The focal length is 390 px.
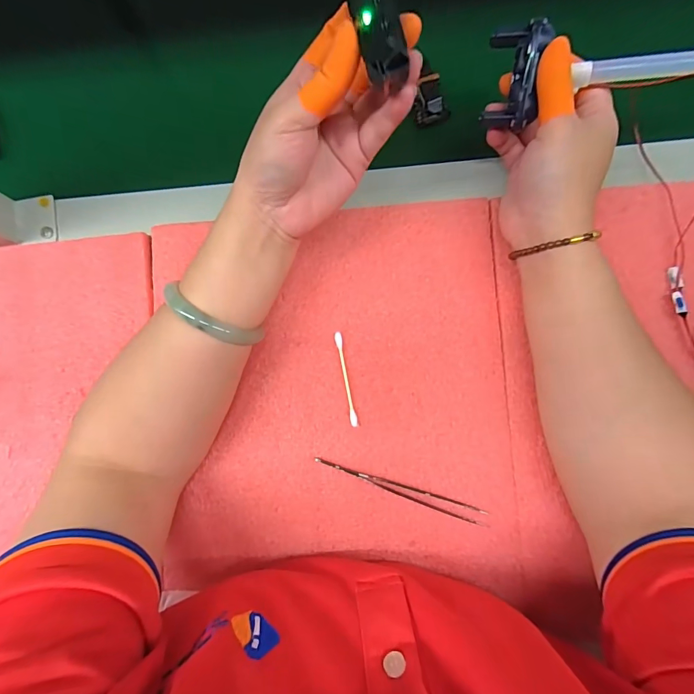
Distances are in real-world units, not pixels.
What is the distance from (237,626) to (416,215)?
296mm

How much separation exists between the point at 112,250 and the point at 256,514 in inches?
9.40

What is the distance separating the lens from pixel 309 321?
1.003ft

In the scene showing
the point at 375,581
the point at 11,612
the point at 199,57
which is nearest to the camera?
the point at 11,612

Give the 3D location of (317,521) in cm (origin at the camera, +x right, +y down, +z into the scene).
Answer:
(-2.3, 13.4, 28.9)

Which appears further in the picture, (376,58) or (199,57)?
(199,57)

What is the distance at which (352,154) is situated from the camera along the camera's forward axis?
9.62 inches

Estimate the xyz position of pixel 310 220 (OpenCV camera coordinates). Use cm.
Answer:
(-2.3, -7.9, 24.8)

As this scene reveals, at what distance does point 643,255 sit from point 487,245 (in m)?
0.113

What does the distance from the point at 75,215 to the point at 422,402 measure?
0.331 m

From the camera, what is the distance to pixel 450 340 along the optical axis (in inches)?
11.98

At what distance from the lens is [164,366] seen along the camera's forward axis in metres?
0.242

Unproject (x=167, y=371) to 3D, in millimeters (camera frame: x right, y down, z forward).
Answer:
(-116, 16, 243)

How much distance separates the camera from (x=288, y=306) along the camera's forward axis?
307 mm

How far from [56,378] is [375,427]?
25.5cm

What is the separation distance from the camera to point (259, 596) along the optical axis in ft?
0.727

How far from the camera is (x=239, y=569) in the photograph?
0.284 metres

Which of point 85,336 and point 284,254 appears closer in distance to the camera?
point 284,254

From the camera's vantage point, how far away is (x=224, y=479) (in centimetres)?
29.2

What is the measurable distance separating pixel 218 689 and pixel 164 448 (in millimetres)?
130

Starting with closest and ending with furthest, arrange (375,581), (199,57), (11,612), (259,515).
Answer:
1. (11,612)
2. (375,581)
3. (259,515)
4. (199,57)

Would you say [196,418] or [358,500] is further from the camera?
[358,500]

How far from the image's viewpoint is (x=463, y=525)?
28.9cm
